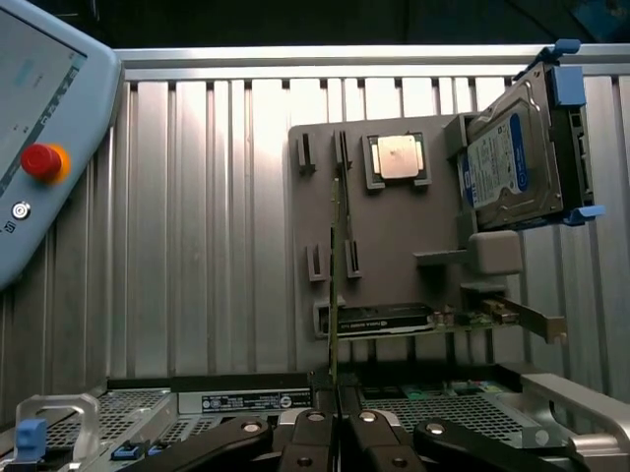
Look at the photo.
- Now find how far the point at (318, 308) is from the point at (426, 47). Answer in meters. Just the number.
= 0.302
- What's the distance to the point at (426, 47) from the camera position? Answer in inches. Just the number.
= 16.4
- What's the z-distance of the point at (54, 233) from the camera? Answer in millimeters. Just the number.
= 385
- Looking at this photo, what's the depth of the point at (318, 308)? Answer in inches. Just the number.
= 13.6
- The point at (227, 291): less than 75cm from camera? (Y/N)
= Y
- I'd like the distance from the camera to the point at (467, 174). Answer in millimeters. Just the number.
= 371
